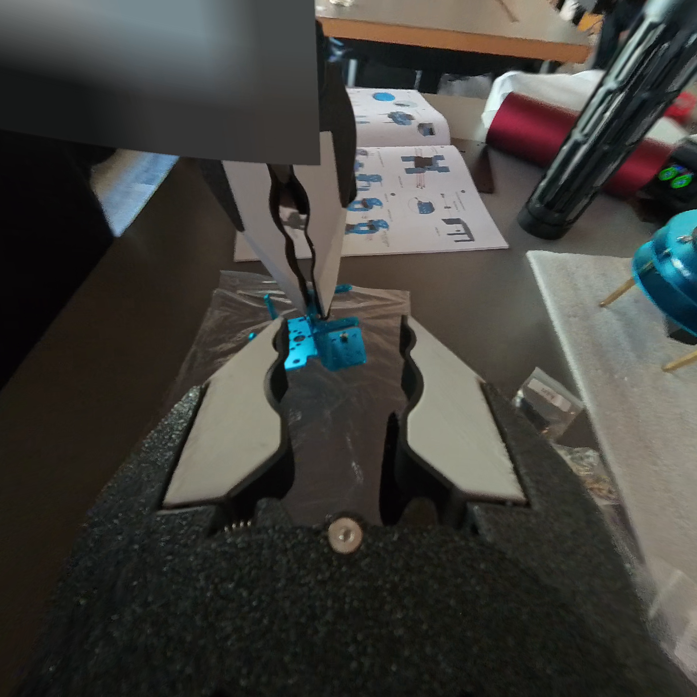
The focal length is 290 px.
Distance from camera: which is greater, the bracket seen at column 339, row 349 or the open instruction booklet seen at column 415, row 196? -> Looks like the open instruction booklet.
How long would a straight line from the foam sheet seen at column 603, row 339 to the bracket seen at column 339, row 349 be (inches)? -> 9.4 inches or so.
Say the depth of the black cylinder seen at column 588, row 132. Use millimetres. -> The black cylinder seen at column 588, row 132 sits about 255 millimetres away.
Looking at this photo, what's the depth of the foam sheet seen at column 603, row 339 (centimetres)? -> It's about 25.3 centimetres away.
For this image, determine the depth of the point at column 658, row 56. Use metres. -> Somewhere near 0.207 metres.
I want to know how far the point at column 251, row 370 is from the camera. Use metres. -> Around 0.097 metres.
